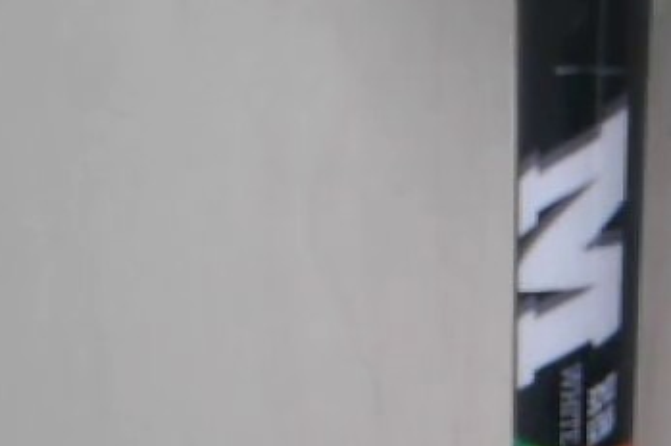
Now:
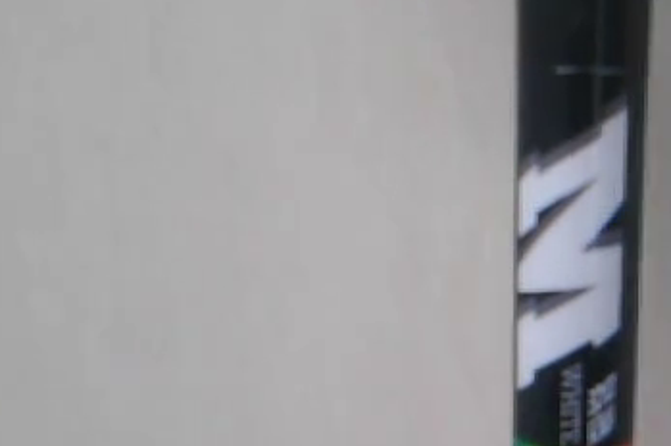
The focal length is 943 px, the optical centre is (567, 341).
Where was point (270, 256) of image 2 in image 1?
[124, 160]
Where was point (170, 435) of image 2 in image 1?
[24, 357]
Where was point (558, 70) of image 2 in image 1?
moved
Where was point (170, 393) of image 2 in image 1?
[22, 311]
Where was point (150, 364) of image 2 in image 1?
[1, 280]
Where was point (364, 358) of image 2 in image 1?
[228, 271]
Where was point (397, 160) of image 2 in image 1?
[257, 53]
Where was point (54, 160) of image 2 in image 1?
out of view
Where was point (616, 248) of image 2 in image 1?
moved
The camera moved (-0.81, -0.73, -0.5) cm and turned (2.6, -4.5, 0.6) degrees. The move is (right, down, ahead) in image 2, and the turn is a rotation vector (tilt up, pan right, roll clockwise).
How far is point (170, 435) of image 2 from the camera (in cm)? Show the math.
Match in image 1: (24, 357)
Lens distortion: too large to triangulate
Estimated depth ≈ 20.8 cm
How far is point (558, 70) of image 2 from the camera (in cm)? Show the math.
Match in image 1: it moved, so can't triangulate
Estimated depth ≈ 8.6 cm
